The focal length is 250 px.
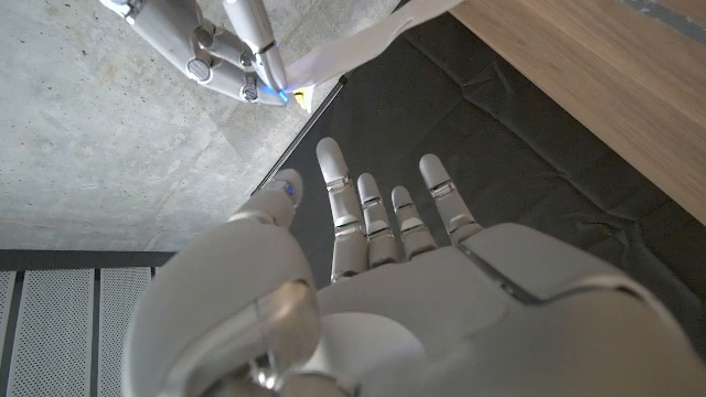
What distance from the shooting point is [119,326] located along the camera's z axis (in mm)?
990

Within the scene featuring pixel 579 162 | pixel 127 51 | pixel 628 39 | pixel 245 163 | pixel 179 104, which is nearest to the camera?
pixel 628 39

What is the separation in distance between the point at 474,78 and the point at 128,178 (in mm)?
1157

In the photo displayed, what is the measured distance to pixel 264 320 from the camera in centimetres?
4.4

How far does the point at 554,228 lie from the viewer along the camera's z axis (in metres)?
0.461

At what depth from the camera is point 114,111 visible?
0.717m

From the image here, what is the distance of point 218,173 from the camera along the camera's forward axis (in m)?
1.038

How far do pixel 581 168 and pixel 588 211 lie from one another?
0.248ft

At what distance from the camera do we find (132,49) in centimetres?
63.2

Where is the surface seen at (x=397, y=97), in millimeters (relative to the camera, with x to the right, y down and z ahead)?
(148, -293, 729)

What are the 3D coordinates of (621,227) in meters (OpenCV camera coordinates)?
(0.460, 0.035, 0.413)

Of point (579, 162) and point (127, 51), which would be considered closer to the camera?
point (579, 162)

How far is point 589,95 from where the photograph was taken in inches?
15.80

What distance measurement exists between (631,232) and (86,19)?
115.8 cm

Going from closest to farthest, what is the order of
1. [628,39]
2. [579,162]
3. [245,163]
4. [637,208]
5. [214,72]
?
[214,72] < [628,39] < [637,208] < [579,162] < [245,163]

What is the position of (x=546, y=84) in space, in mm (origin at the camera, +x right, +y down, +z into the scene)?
(391, -218, 483)

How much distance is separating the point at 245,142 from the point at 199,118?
0.181m

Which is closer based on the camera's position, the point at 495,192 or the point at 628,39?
the point at 628,39

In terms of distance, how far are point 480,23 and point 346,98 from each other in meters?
0.425

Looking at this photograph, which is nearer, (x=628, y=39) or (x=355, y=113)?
(x=628, y=39)

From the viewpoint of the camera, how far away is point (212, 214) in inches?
47.51

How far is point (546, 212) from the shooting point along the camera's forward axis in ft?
1.551

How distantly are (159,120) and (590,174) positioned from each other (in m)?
1.117
